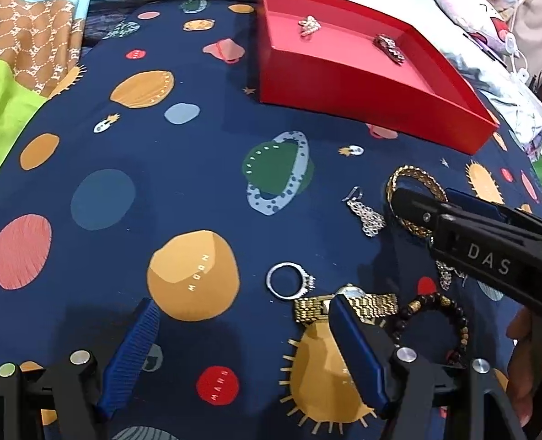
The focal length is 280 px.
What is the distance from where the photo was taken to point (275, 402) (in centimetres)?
11.2

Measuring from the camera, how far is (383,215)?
17.8 cm

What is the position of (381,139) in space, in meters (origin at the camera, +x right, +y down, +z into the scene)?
(0.092, -0.066, 0.213)

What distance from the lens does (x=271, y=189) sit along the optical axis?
166 millimetres

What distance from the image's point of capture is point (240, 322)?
127 millimetres

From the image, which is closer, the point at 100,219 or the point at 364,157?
the point at 100,219

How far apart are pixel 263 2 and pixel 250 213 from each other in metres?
0.22

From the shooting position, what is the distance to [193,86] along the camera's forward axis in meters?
0.20

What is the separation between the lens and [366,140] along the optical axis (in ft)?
0.68

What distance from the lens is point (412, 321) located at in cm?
14.7

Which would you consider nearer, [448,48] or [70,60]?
[70,60]

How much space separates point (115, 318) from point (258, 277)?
0.07 metres

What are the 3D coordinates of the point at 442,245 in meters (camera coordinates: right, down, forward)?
(0.075, 0.010, 0.106)

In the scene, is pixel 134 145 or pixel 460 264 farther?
pixel 134 145

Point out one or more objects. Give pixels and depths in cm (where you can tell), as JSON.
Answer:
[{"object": "gold watch", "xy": [372, 304], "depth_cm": 14.3}, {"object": "dark bead bracelet", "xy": [438, 306]}, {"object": "silver ring", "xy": [287, 279]}]

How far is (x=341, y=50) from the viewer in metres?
0.29

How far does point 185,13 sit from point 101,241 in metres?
0.32

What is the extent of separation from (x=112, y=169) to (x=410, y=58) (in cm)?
41.9
